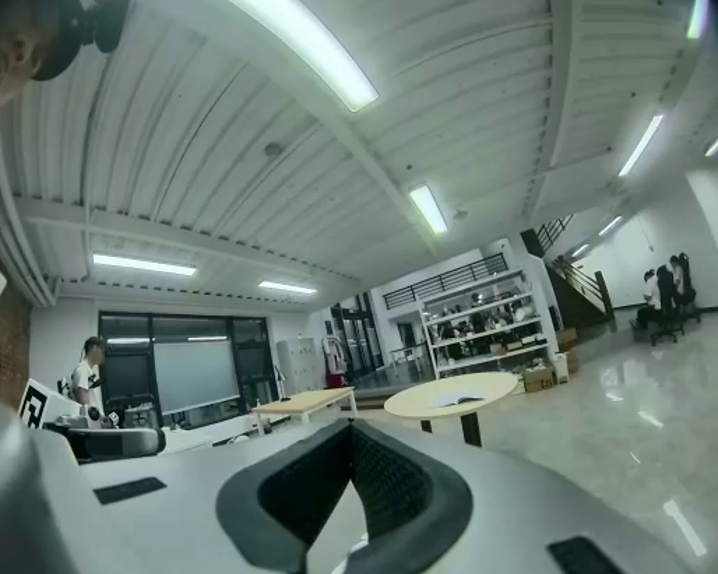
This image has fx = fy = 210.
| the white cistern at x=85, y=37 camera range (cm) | not in frame |
